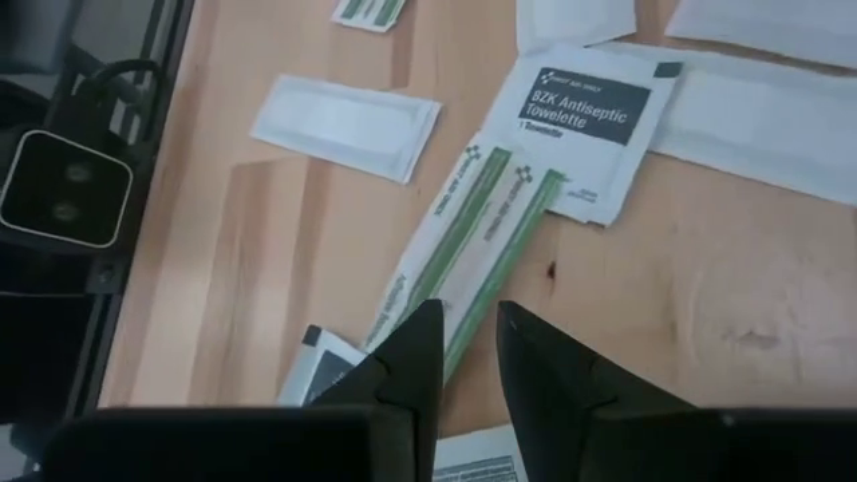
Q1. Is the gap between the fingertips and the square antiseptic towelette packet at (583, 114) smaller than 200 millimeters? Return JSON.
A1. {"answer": true}

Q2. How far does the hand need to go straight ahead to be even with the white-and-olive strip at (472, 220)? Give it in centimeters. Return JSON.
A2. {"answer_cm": 4.0}

